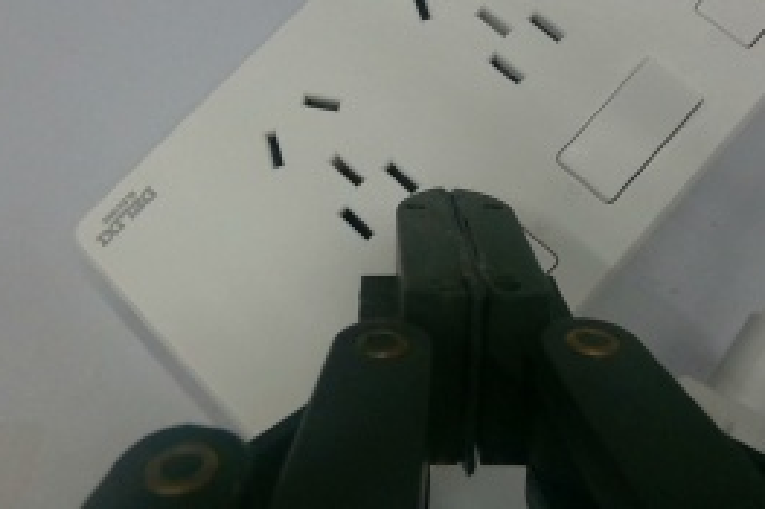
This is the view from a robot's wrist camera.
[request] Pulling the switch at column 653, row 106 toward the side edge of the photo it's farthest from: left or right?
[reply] Left.
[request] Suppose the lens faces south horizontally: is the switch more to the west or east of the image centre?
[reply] West.
